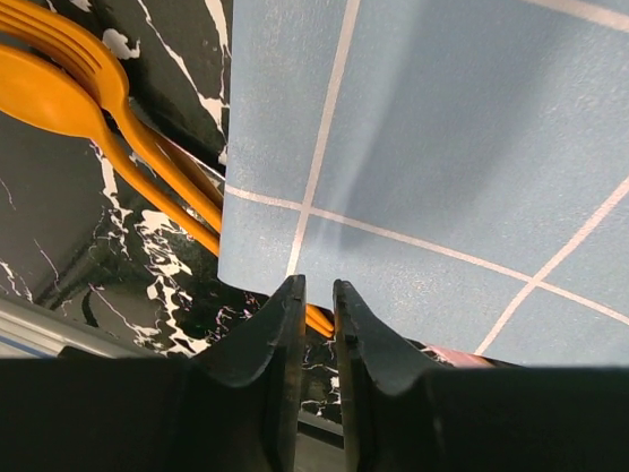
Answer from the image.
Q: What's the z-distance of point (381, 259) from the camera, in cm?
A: 16.4 centimetres.
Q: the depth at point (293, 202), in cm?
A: 15.4 centimetres.
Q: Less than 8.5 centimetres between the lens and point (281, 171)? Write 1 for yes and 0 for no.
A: 0
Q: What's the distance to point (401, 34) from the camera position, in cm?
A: 10.5 centimetres.
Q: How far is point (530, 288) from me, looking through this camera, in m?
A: 0.152 metres.
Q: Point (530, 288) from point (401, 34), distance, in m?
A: 0.098 metres.
